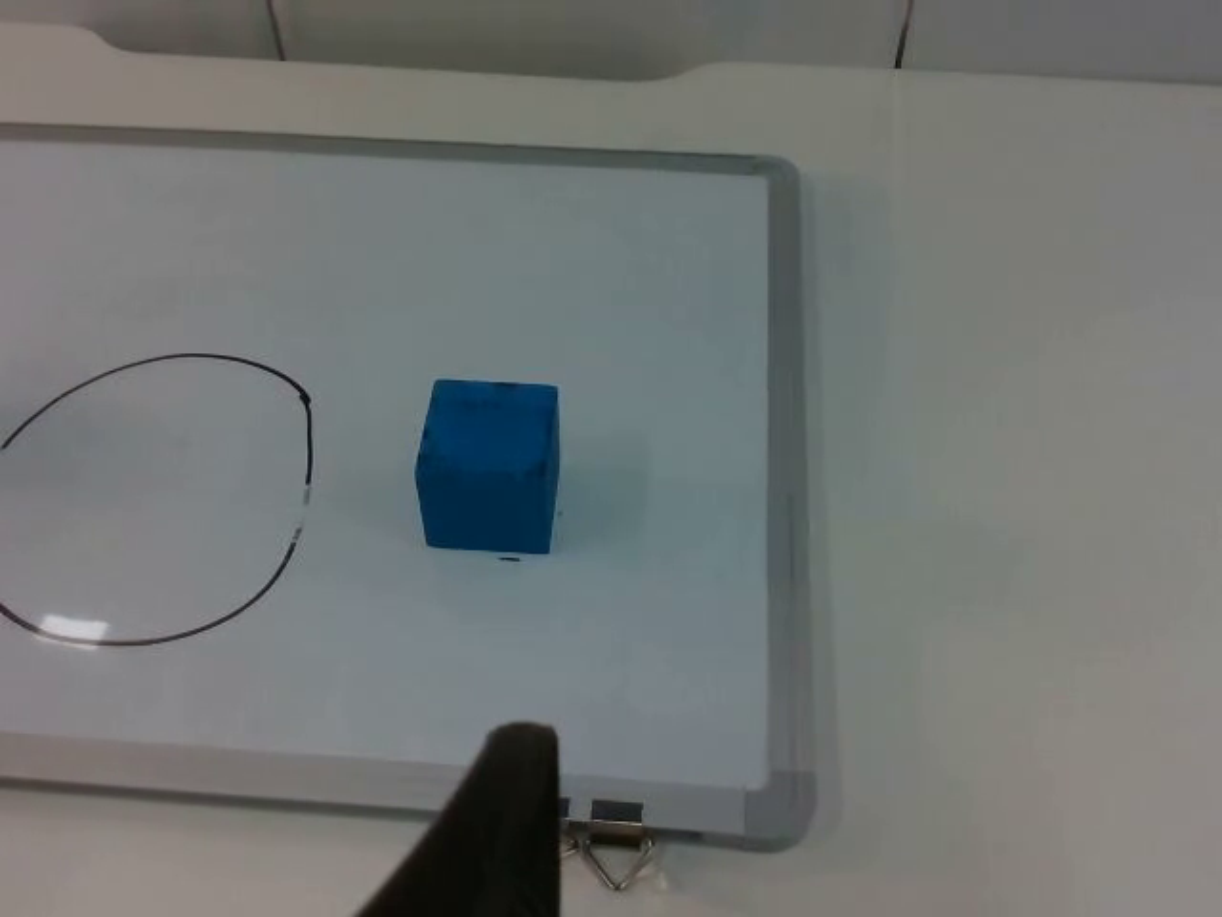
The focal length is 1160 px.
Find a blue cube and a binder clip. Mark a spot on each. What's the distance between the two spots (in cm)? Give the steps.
Blue cube: pixel (491, 465), depth ≈ 43.1 cm
Binder clip: pixel (615, 843), depth ≈ 39.4 cm
Difference in the image plane ≈ 13.7 cm
Depth difference = 43.1 - 39.4 = 3.7 cm
Straight-line distance = sqrt(difference in the image plane^2 + depth difference^2) = sqrt(13.7^2 + 3.7^2) = 14.2 cm
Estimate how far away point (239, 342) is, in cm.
54.8
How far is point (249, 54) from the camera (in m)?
0.767
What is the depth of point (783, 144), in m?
0.649
